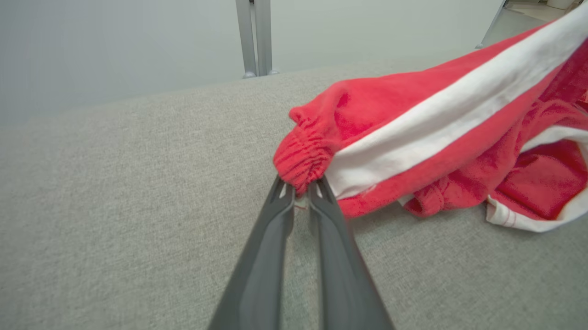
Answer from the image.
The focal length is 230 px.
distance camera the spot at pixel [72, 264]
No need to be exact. 13 centimeters
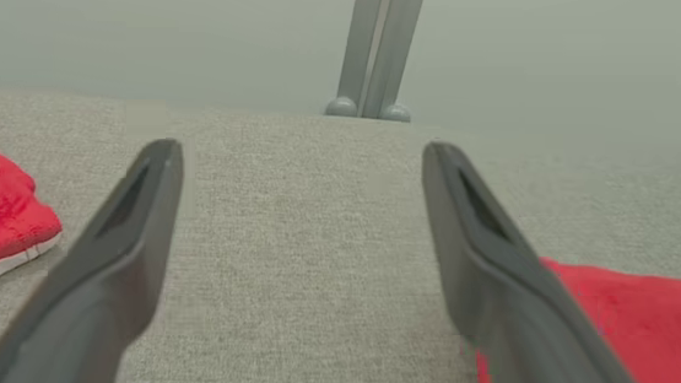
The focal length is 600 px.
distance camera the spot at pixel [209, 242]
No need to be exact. 29 centimeters
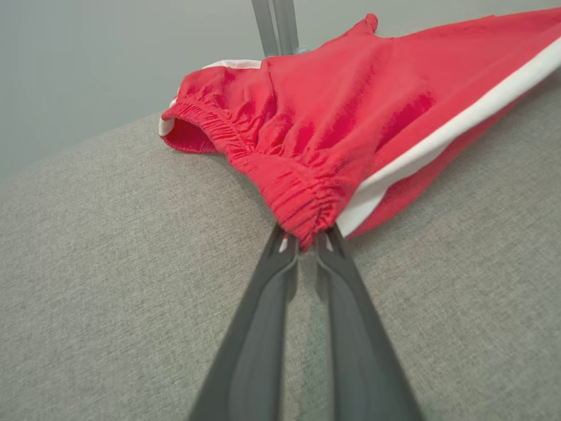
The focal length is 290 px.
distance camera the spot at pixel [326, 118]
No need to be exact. 17 centimeters
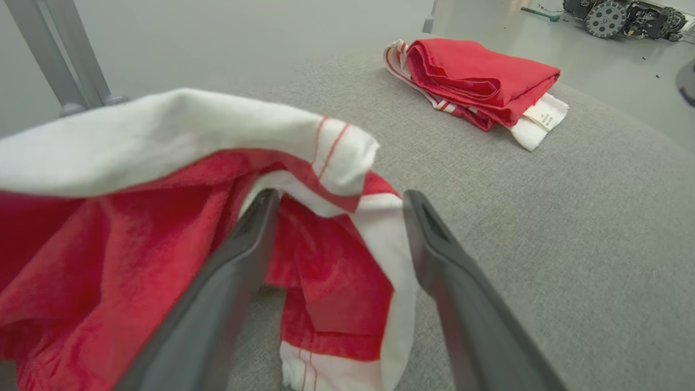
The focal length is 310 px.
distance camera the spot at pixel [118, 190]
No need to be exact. 8 centimeters
